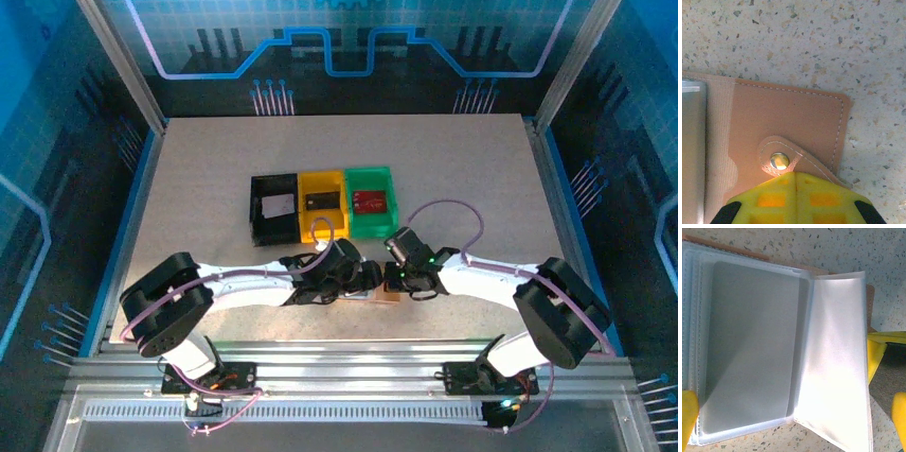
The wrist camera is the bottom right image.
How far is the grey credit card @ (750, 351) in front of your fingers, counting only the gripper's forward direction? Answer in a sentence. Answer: For the fingertips to be even with the grey credit card @ (750, 351), the arm must advance 24 millimetres.
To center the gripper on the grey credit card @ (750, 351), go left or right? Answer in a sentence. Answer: Relative to my fingers, the grey credit card @ (750, 351) is on my left.
